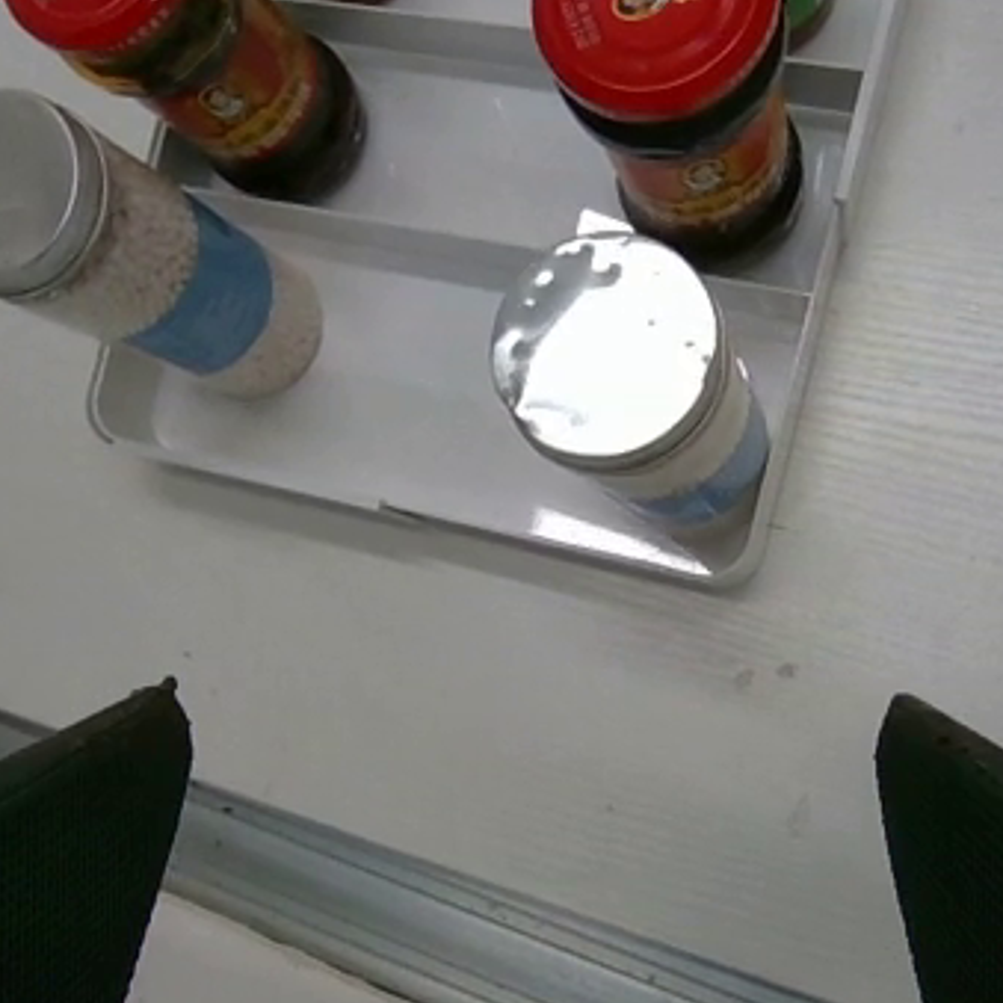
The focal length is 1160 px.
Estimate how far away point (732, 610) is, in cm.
42.2
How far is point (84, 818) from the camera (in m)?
0.12
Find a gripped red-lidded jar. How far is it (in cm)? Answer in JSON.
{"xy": [658, 22], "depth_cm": 29.7}
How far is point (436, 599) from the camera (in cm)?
45.2
